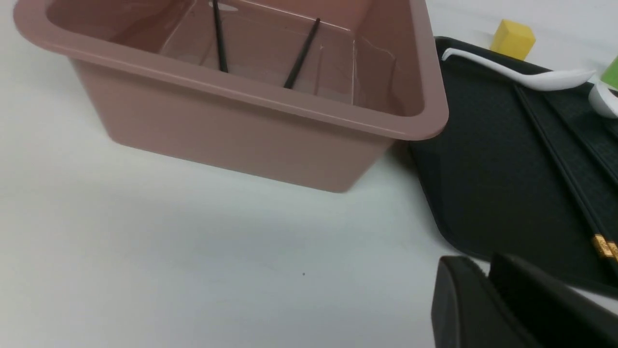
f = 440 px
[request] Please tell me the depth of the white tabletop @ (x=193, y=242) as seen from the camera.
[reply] 248 mm
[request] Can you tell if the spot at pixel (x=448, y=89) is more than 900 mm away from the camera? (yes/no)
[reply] no
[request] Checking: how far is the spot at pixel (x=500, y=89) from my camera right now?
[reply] 458 mm
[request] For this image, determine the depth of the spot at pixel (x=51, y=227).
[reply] 233 mm
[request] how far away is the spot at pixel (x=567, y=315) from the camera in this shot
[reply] 89 mm
